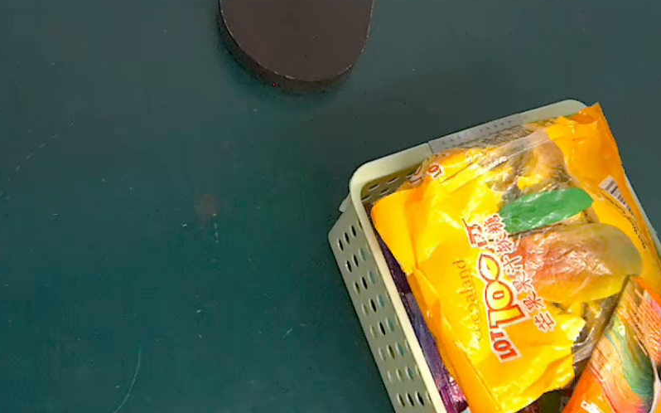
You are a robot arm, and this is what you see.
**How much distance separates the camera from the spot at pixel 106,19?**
Approximately 16.0 inches

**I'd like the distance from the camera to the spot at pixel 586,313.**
Approximately 12.2 inches

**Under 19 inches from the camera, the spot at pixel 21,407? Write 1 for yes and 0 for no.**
1

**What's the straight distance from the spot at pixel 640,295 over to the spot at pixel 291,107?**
Approximately 10.4 inches

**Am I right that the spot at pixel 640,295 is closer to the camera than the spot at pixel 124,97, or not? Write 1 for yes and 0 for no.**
1

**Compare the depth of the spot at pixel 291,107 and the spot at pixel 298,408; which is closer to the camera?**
The spot at pixel 298,408

